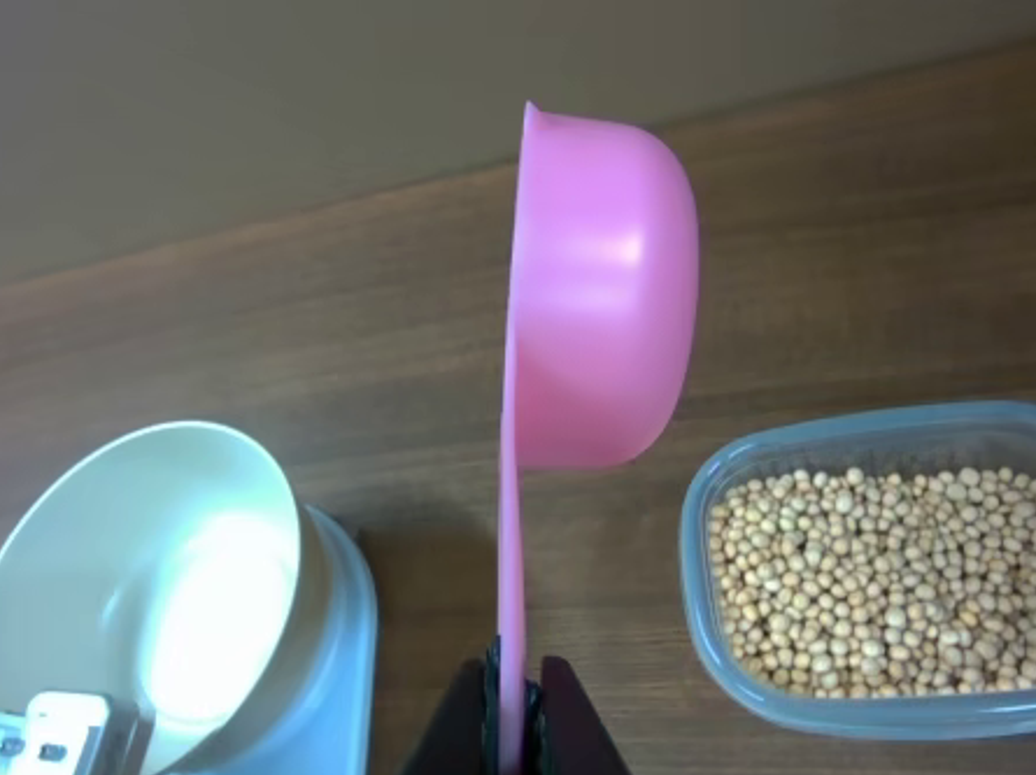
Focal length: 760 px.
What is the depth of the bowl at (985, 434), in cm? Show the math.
True span ~ 12.2 cm
Edge pixels: (919, 409), (948, 738)
Span in pixels = sqrt((948 - 919)**2 + (738 - 409)**2) = 330 px
Distance = focal length * true span / span in pixels = 760 * 12.2 / 330 = 28.1 cm
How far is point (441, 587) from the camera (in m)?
0.399
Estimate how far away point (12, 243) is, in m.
0.617
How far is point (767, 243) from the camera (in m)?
0.451
